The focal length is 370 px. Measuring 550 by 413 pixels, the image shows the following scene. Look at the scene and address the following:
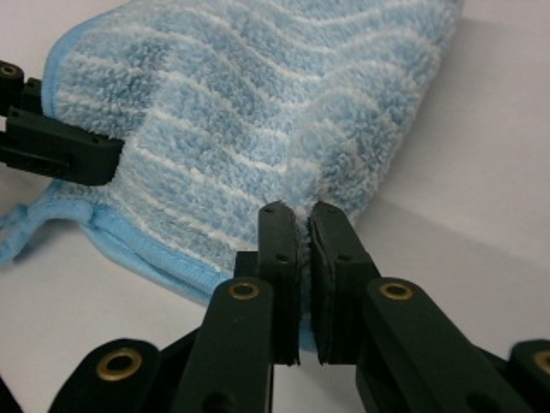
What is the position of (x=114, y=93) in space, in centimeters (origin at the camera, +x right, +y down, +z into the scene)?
(-5.9, -4.1, 13.4)

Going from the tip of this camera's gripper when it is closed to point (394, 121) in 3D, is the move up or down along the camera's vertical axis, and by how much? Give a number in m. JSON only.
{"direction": "up", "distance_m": 0.034}

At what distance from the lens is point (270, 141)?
0.141 meters

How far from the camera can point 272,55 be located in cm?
16.0

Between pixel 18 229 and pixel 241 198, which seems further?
pixel 18 229

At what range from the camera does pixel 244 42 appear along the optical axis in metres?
0.155

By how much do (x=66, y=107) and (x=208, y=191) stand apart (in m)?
0.059

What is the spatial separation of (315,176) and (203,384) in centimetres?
6.9

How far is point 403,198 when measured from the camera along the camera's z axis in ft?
0.477

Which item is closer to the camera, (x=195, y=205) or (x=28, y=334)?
(x=195, y=205)

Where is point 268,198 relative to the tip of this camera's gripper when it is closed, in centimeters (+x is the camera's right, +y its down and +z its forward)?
(-0.8, -0.9, 0.9)

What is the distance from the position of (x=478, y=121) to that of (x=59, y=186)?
17.9cm

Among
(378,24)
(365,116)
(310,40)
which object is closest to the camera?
(365,116)

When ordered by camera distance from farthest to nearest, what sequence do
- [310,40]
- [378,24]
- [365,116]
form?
[310,40] → [378,24] → [365,116]

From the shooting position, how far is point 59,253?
0.585 ft

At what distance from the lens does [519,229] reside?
0.421 ft

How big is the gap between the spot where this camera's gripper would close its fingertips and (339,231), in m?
0.028

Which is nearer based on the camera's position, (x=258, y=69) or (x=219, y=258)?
(x=219, y=258)

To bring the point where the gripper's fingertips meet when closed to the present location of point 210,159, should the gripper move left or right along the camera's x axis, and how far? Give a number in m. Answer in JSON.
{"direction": "left", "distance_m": 0.030}

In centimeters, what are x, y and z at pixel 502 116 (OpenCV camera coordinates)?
(8.9, -3.5, 14.7)

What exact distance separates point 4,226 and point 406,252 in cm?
19.0

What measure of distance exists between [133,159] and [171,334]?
0.068 metres

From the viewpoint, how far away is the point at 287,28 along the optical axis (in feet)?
0.537

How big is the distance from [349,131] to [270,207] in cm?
3.3

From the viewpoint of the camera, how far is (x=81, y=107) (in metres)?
0.131

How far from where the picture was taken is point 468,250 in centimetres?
13.0

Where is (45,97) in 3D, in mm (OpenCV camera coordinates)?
(-82, -39, 131)
